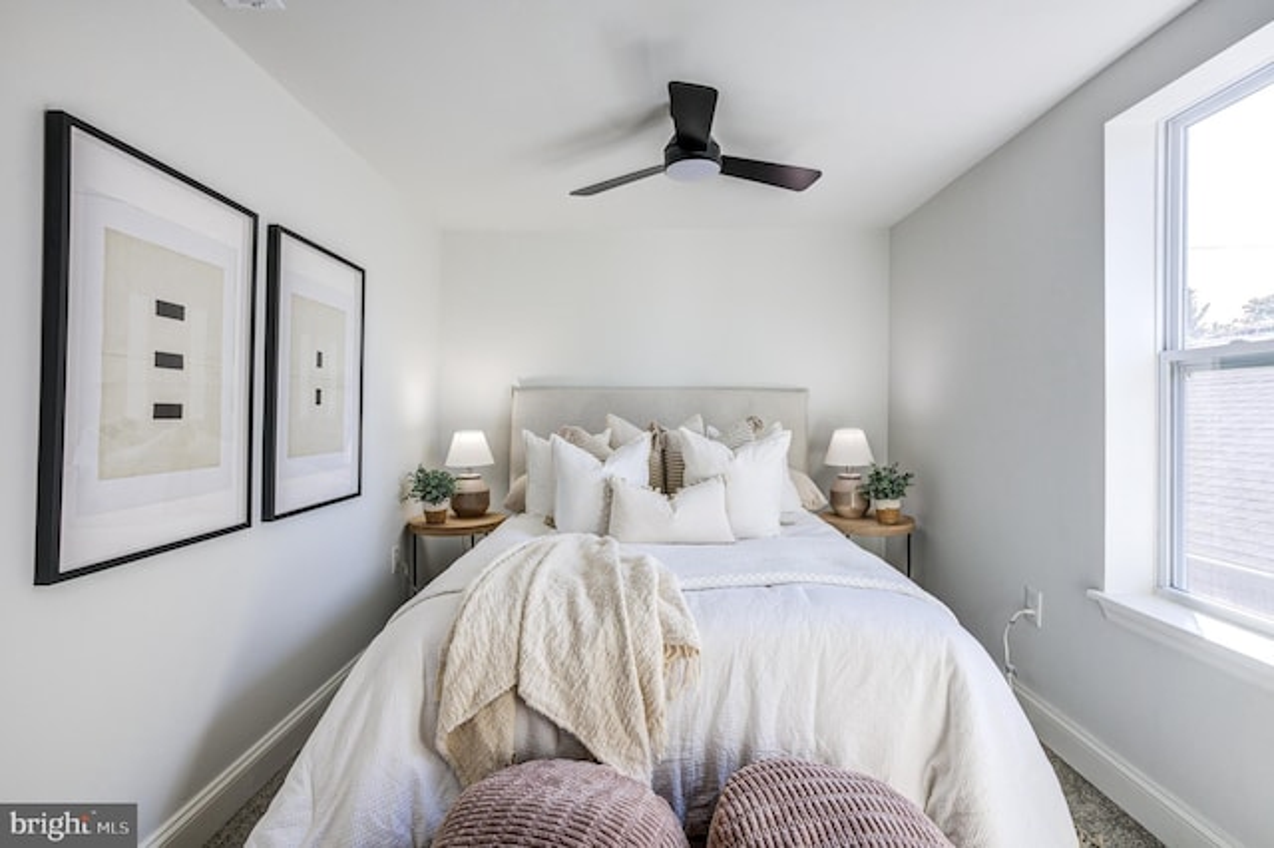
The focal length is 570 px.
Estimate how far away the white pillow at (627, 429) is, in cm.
322.9
